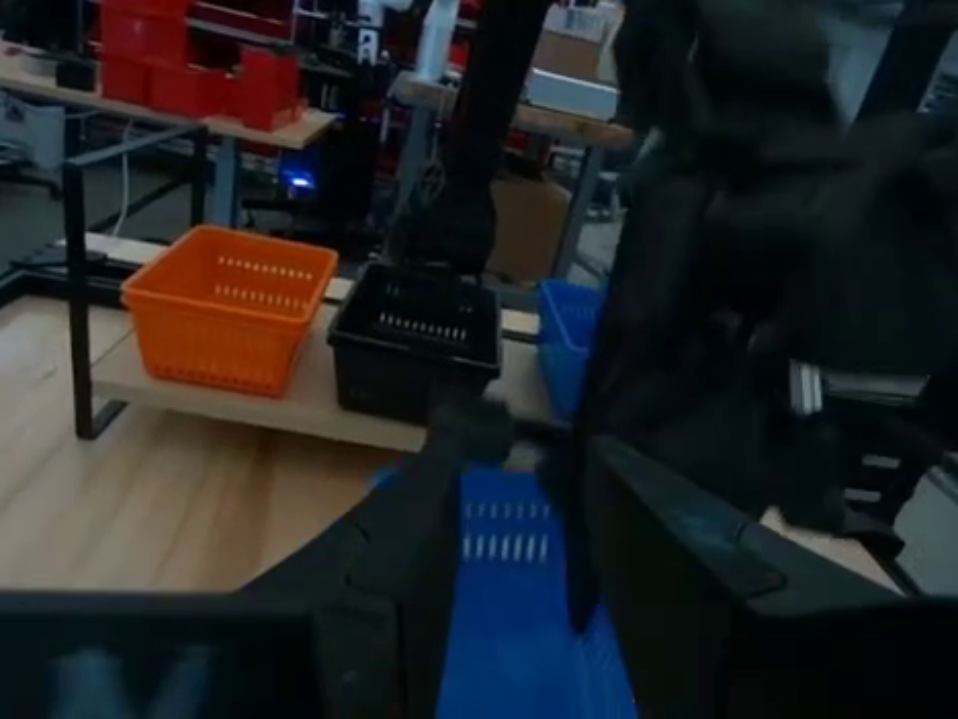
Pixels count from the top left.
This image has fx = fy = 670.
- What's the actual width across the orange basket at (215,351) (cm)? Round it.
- 11 cm
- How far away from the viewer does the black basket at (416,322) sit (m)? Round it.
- 0.56 m
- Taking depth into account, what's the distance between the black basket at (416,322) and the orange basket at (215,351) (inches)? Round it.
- 7 in
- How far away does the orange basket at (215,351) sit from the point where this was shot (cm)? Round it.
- 42 cm
